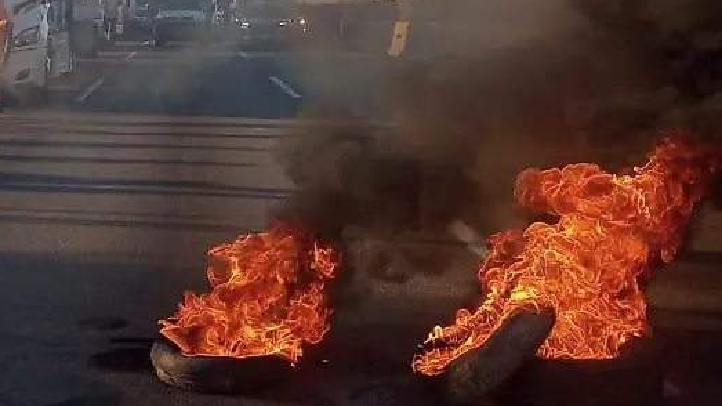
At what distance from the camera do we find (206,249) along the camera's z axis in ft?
29.4

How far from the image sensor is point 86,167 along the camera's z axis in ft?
43.7

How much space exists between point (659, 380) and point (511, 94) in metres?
2.61

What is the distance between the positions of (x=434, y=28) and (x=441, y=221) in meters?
7.95

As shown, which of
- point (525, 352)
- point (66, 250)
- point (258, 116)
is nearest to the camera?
point (525, 352)

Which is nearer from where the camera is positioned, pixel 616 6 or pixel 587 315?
pixel 587 315

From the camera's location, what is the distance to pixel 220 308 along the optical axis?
19.9 feet

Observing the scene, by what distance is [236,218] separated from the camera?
10.3 m

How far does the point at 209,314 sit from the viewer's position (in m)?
6.03

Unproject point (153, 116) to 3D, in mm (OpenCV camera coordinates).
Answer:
(-3415, -1419, 19520)

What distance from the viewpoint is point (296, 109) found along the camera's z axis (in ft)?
66.4

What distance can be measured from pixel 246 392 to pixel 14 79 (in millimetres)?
16049

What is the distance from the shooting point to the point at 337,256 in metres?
6.60

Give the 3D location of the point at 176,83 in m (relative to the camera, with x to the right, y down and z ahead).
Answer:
(-4.29, -2.77, 27.48)

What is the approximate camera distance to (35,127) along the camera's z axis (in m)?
17.4

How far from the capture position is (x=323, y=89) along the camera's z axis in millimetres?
22688

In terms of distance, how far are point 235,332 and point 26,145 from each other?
1002 cm

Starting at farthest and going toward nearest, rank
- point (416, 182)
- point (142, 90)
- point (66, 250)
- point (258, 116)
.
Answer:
1. point (142, 90)
2. point (258, 116)
3. point (66, 250)
4. point (416, 182)

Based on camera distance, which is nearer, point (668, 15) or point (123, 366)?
point (123, 366)

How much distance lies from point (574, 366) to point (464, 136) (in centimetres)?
228

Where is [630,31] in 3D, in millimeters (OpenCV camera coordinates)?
(1582, -1024, 7297)

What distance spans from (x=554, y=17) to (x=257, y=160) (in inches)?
269

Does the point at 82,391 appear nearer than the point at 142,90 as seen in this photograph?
Yes
